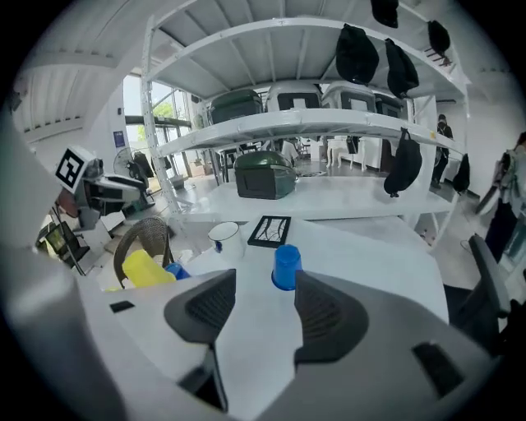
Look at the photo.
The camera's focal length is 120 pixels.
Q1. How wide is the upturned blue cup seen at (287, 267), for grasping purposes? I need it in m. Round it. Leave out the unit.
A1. 0.05

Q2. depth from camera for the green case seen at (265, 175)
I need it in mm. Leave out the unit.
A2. 590

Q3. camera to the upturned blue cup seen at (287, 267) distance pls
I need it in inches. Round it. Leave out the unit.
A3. 8

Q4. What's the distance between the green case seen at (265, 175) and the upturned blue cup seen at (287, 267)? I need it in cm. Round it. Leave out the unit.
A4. 47

